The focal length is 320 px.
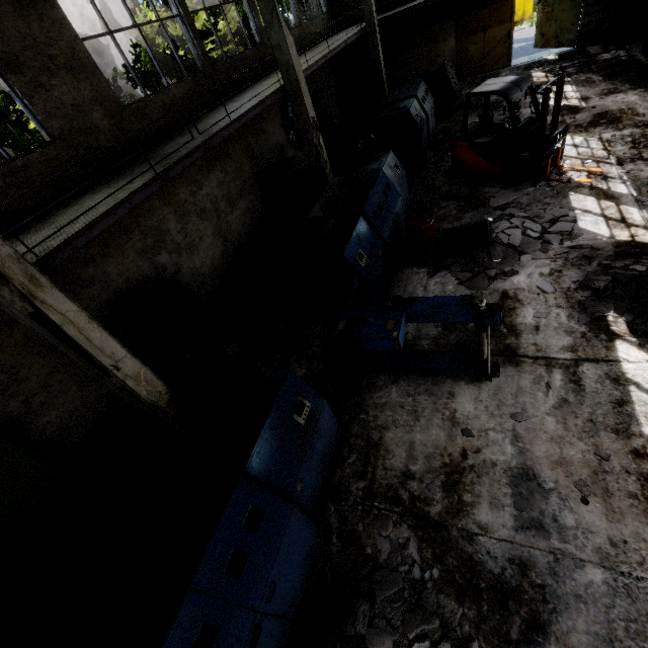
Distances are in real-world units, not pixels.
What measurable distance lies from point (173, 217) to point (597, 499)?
1042 centimetres

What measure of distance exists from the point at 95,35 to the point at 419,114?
10.3m

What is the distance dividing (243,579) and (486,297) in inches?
249

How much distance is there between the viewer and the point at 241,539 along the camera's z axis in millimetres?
3477

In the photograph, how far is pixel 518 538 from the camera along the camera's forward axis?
13.0ft

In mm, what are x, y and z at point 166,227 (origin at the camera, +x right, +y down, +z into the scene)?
(-4282, -2630, 8812)

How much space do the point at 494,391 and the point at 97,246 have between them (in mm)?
8584

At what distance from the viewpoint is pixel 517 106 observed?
827 centimetres

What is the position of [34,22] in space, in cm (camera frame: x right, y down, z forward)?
(-549, -572, 616)

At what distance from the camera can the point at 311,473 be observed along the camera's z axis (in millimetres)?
4629

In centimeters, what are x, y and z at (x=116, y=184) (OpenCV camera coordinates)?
(-399, -269, 625)

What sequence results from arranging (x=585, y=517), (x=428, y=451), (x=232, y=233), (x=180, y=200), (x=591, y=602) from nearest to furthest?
1. (x=591, y=602)
2. (x=585, y=517)
3. (x=428, y=451)
4. (x=180, y=200)
5. (x=232, y=233)

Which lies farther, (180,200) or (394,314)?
(180,200)

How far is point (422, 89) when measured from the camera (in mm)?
13305

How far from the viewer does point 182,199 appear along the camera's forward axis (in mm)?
9266

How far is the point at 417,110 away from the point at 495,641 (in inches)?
576

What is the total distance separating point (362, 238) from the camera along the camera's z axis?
705 cm

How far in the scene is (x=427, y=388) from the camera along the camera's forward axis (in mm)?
5750

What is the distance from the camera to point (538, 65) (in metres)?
16.2

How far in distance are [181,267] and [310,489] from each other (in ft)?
23.8

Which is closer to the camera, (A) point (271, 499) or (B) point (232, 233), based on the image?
(A) point (271, 499)

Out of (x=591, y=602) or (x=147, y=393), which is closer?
(x=591, y=602)

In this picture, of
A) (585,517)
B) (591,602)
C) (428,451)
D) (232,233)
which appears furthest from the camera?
(232,233)
